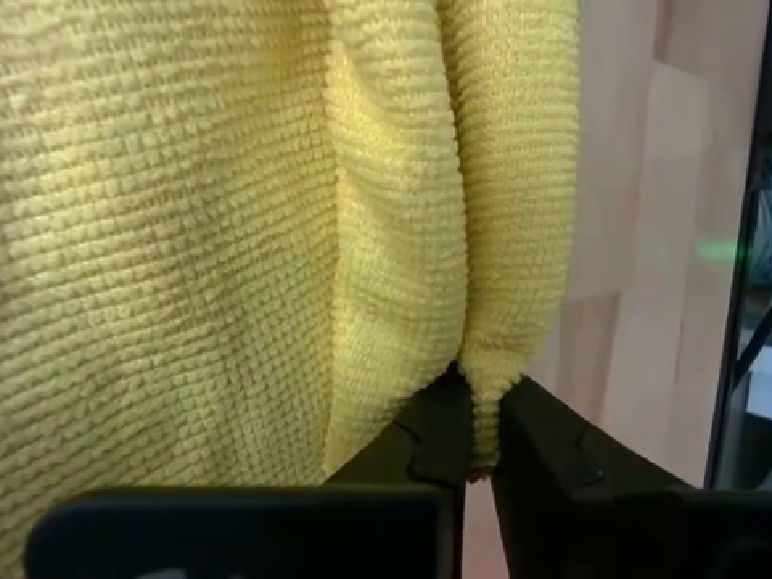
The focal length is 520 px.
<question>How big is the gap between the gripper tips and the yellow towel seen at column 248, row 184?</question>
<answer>About 6.1 centimeters</answer>
